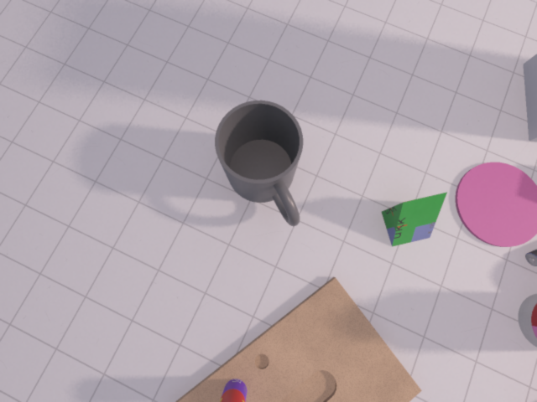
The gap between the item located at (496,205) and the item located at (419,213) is 36 millimetres.
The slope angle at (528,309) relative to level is 90°.
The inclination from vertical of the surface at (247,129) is 0°.
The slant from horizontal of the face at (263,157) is 0°.
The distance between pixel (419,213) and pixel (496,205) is 103 millimetres.
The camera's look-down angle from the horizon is 79°.
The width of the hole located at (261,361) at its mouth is 13 millimetres.
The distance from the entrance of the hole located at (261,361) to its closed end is 4 millimetres.
